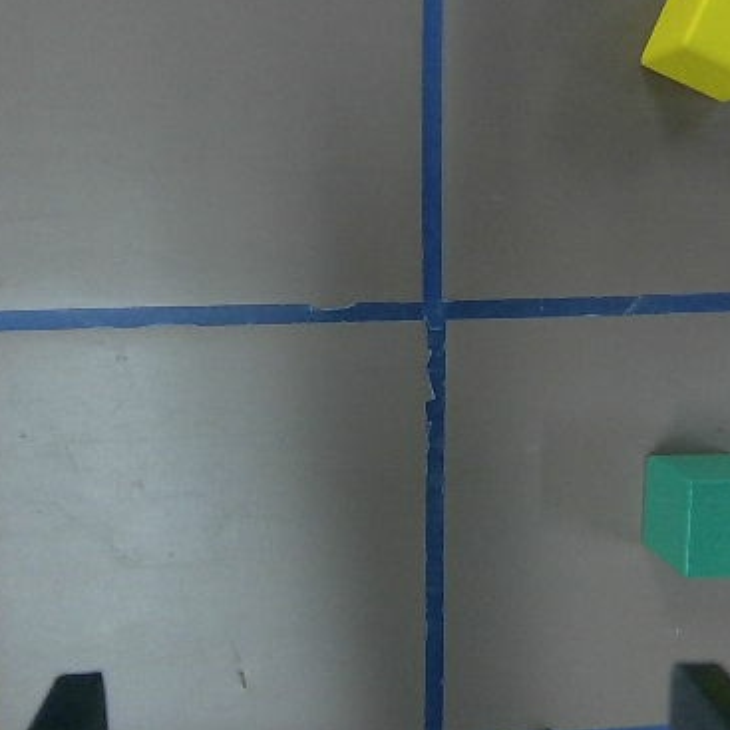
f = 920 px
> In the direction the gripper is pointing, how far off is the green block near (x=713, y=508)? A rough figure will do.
About 0.28 m.
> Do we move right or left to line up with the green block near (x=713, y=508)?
Right.
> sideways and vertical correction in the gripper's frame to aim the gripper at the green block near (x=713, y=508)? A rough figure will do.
Right by 0.18 m, down by 0.04 m.
